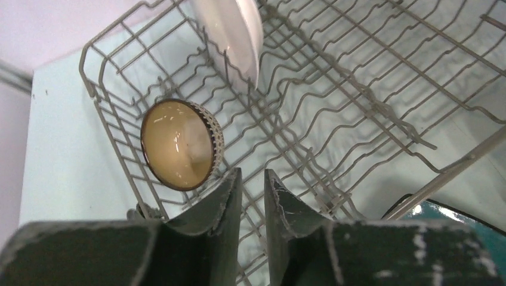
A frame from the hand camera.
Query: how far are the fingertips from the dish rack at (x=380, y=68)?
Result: roughly 28.7 cm
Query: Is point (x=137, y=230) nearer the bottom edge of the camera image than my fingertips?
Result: yes
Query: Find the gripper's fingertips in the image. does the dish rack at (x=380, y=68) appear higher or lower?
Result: higher
